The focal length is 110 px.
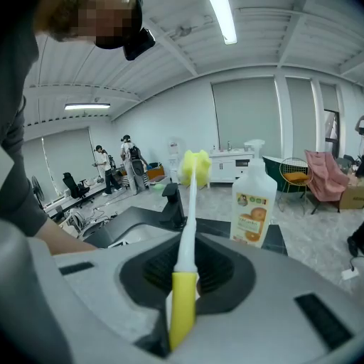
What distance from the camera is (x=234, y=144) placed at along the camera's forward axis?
2390 millimetres

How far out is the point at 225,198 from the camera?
6.448ft

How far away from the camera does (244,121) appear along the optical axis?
6.784 ft

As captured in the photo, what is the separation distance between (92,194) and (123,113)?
10.480 feet

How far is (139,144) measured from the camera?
142.22 inches

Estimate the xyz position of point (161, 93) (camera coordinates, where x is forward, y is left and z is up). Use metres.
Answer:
(2.584, 0.637, 2.565)

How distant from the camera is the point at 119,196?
297.1 centimetres

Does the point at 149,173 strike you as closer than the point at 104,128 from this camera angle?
Yes

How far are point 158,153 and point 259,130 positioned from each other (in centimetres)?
296.6

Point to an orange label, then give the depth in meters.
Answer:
(253, 207), 0.193 meters

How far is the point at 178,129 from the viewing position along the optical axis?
110.03 inches

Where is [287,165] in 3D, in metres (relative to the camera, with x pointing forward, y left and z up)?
(1.297, -1.753, 0.270)

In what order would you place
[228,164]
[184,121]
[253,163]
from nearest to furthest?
[253,163] → [228,164] → [184,121]

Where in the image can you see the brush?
(186, 235)

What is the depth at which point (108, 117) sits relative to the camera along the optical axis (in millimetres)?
3586

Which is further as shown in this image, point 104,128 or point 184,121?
point 104,128

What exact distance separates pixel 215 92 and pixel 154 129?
6.661 ft

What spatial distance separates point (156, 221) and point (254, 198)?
46.6 cm
